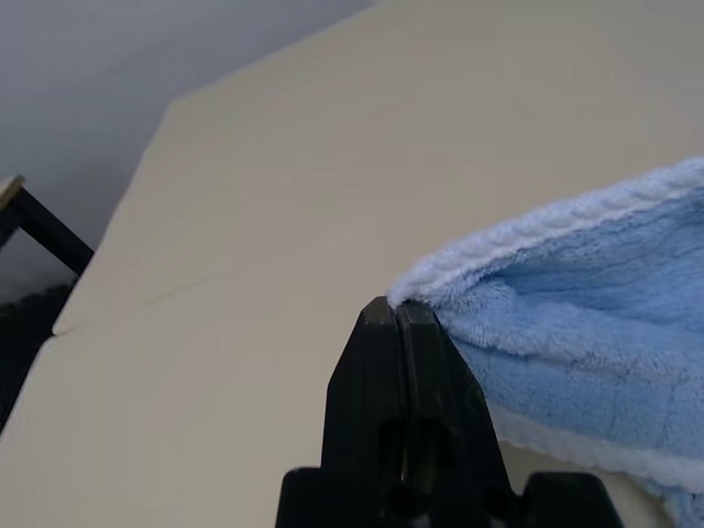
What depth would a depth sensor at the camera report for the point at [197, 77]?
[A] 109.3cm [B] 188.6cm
[A] 109.3cm
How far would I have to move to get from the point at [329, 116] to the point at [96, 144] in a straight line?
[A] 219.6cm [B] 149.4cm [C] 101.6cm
[C] 101.6cm
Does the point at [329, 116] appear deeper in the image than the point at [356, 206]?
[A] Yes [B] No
[A] Yes
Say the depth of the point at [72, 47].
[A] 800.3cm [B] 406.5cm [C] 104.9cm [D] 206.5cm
[C] 104.9cm
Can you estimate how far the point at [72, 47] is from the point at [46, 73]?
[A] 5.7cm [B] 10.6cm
[B] 10.6cm
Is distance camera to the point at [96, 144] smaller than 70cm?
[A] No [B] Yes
[A] No
